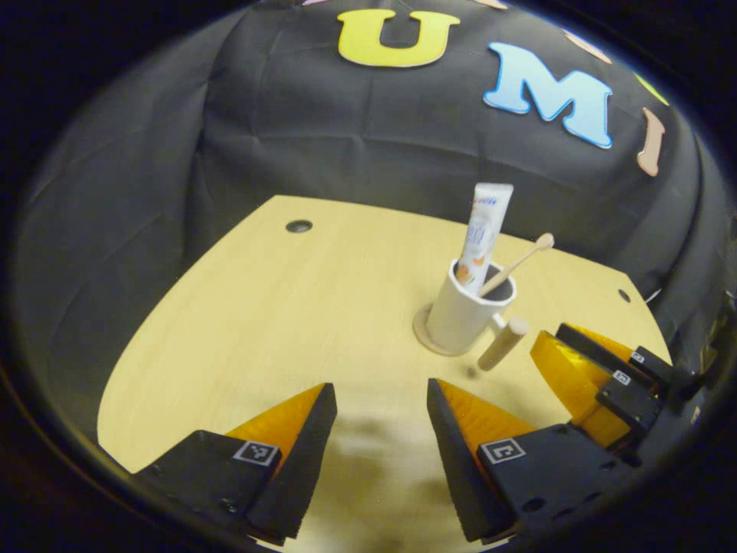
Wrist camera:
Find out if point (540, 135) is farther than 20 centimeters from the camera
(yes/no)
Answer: yes
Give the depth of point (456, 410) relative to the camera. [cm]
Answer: Roughly 9.2 centimeters.
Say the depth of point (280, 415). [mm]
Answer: Point (280, 415) sits about 89 millimeters away.
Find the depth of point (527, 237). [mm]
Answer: I'd estimate 547 millimeters.
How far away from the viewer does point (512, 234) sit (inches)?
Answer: Estimated at 22.6 inches.
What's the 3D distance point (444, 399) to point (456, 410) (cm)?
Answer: Just about 1.3 centimeters.
